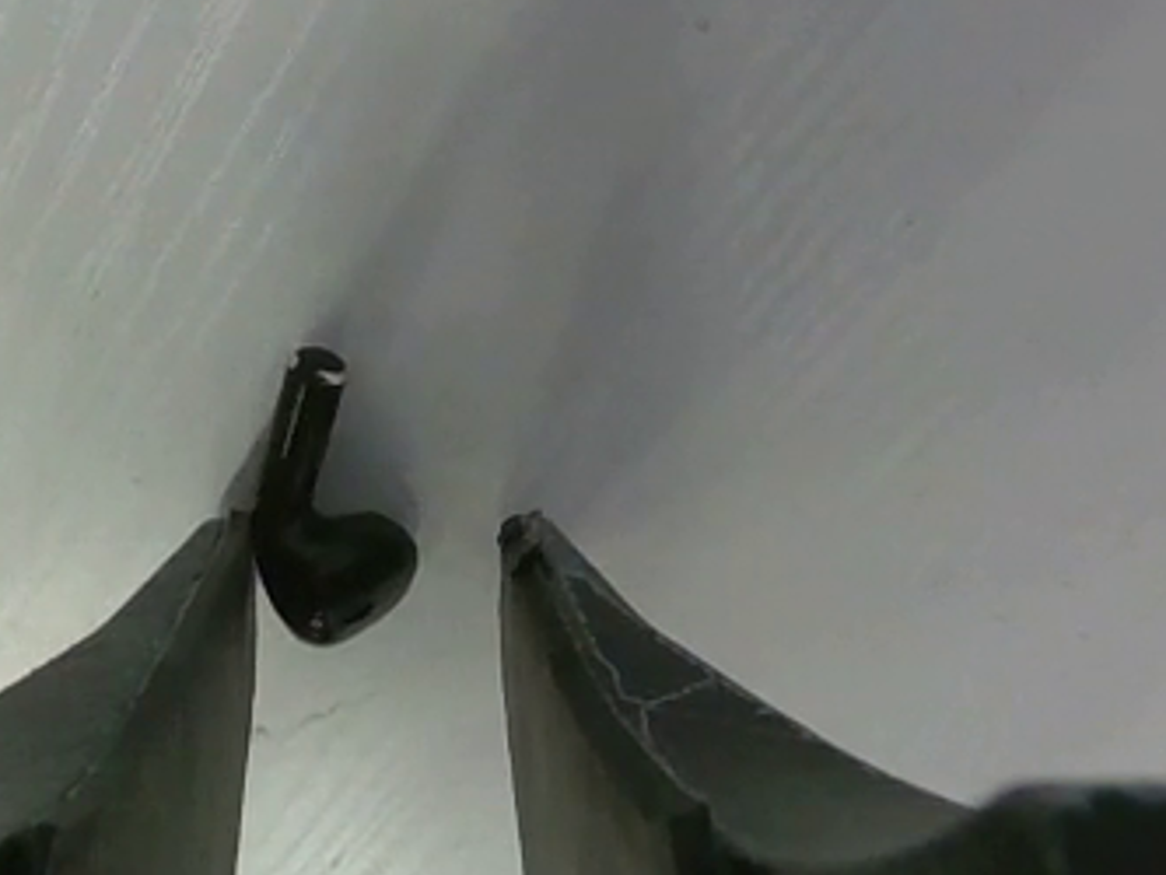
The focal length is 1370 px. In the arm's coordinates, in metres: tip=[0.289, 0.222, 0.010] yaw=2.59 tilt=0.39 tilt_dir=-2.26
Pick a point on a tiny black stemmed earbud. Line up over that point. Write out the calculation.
Tiny black stemmed earbud: pixel (327, 544)
Where the gripper would land: (378, 544)
Offset right in the picture: about -0.006 m
Offset up in the picture: about 0.002 m
Picture right, in the arm's axes = (cos(yaw), sin(yaw)) = (cos(2.59), sin(2.59)) = (-0.852, 0.524)
Picture up, in the arm's axes = (-sin(yaw), cos(yaw)) = (-0.524, -0.852)
Move = offset right * picture right + offset up * picture up = -0.006 * (-0.852, 0.524) + 0.002 * (-0.524, -0.852) = (0.004, -0.005) m
New position = tip + move = (0.289, 0.222) + (0.004, -0.005) = (0.293, 0.217) m
Distance to move = sqrt(0.004^2 + (-0.005)^2) = 0.006 m
Already lined up (within 0.02 m)? 0.006 < 0.02, so yes
